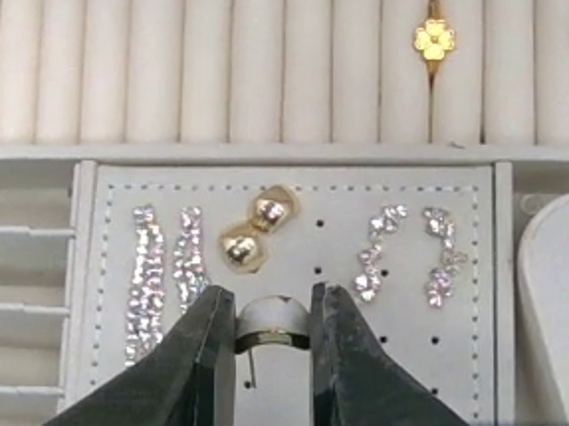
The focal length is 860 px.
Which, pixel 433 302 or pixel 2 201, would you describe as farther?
pixel 2 201

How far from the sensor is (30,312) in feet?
0.722

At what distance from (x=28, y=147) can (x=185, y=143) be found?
41 mm

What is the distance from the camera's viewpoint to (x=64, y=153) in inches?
8.86

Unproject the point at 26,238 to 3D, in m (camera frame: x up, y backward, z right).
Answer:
(-0.007, -0.227, -0.067)

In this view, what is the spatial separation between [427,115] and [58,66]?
10.2cm

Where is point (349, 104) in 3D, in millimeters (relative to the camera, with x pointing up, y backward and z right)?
(29, -225, 17)

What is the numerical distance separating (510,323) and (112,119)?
11.7 centimetres

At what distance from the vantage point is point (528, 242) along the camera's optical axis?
7.71 inches

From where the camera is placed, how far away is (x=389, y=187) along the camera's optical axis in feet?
0.702

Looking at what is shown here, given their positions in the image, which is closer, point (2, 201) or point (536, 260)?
point (536, 260)

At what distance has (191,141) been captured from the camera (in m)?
0.230

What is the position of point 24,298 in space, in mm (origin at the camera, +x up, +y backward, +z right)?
(-25, -251, -75)

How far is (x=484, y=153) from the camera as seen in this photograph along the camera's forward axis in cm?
20.8

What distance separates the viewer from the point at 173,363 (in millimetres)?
107

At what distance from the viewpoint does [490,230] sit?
0.680ft

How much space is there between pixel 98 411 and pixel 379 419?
1.18 inches

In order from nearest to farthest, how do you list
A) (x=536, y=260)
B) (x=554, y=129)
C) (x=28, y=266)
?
(x=536, y=260)
(x=554, y=129)
(x=28, y=266)

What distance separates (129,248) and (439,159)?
8.1 cm

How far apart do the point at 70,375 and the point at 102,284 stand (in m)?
0.024

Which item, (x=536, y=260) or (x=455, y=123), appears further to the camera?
(x=455, y=123)

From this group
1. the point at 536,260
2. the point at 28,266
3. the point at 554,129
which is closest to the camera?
the point at 536,260

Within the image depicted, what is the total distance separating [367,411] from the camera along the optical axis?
3.52 inches
